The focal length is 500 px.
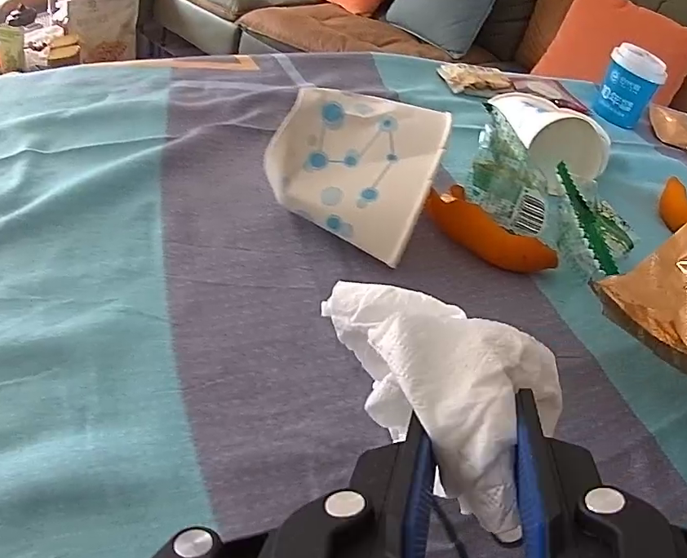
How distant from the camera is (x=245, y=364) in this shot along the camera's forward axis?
0.18m

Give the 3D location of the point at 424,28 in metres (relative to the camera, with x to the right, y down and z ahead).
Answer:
(0.226, -0.811, 1.475)

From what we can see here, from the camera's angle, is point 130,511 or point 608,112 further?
point 608,112

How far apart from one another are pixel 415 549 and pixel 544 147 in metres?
0.26

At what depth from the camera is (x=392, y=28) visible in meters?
1.53

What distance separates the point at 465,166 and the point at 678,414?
0.636 ft

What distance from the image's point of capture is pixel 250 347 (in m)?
0.18

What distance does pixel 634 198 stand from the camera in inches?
12.36

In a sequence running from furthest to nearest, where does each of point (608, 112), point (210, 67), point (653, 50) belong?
1. point (653, 50)
2. point (608, 112)
3. point (210, 67)

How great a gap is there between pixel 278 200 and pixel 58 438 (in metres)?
0.14

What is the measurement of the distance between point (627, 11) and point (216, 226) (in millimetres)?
1365

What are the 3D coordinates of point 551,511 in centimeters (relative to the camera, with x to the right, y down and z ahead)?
(3.2, 3.8, 7.0)

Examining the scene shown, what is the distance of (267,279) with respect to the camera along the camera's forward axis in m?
0.21

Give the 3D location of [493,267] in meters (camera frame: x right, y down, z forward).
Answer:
(0.073, -0.005, 0.237)

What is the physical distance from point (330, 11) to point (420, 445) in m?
1.77

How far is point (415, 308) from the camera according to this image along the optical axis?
4.93 inches

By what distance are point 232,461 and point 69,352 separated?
0.08 metres

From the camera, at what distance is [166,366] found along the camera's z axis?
17.2 cm

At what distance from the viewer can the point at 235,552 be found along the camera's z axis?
7.5cm

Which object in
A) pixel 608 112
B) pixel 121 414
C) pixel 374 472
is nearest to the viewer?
pixel 374 472

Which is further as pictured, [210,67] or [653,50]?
[653,50]

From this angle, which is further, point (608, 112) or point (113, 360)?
point (608, 112)

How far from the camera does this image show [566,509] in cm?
7.2
